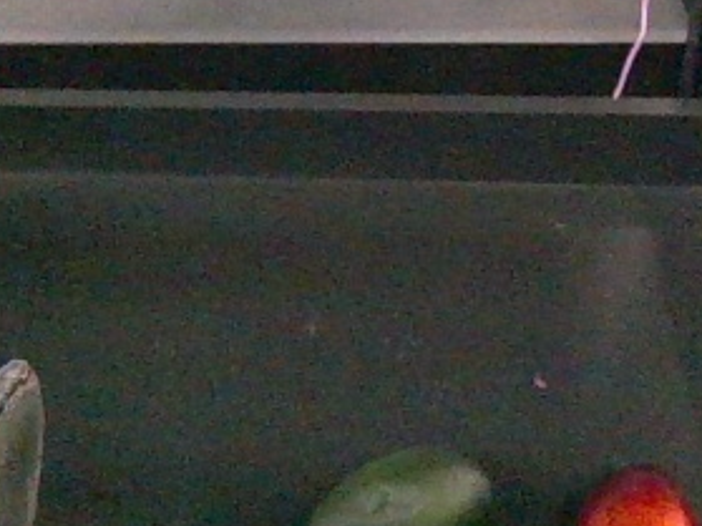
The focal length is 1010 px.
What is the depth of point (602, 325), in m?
0.69
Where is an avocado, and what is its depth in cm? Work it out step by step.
Position in the image: (401, 504)
Edges: (315, 507), (486, 507)
Span in pixels = 486 − 315 = 171 px
True span ≈ 8.9 cm
Depth = focal length × true span / span in pixels = 1010 × 8.9 / 171 = 52.6 cm
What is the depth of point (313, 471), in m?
0.58
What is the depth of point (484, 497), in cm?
52.1
